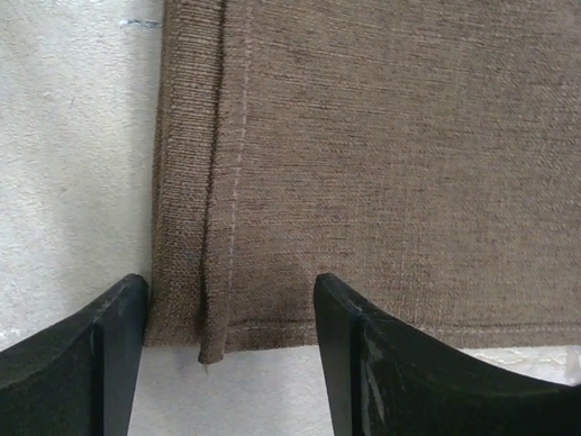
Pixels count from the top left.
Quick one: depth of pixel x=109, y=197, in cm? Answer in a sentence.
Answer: Pixel x=109, y=197 lies at roughly 14.0 cm from the camera.
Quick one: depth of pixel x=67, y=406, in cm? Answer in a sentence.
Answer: Pixel x=67, y=406 lies at roughly 7.5 cm from the camera.
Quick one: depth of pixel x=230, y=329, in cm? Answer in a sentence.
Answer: Pixel x=230, y=329 lies at roughly 15.5 cm from the camera.
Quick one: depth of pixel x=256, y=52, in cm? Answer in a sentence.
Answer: Pixel x=256, y=52 lies at roughly 14.2 cm from the camera.
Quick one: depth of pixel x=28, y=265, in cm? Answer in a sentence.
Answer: Pixel x=28, y=265 lies at roughly 13.6 cm from the camera.
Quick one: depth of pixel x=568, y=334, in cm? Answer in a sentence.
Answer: Pixel x=568, y=334 lies at roughly 20.3 cm from the camera.
